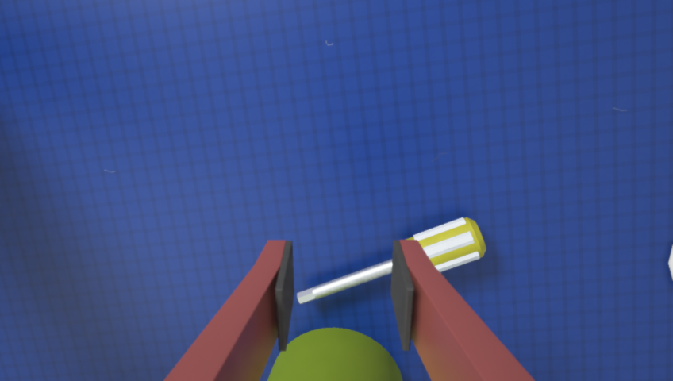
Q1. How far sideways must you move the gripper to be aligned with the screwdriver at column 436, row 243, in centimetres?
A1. 5 to the right

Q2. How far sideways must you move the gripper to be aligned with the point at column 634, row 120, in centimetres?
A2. 15 to the right

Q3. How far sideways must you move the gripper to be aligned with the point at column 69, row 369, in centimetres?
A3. 18 to the left

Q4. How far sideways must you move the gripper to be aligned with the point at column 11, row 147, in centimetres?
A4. 19 to the left

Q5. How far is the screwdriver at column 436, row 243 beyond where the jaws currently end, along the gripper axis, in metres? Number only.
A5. 0.06

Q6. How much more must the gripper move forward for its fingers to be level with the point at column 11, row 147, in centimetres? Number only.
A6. 12

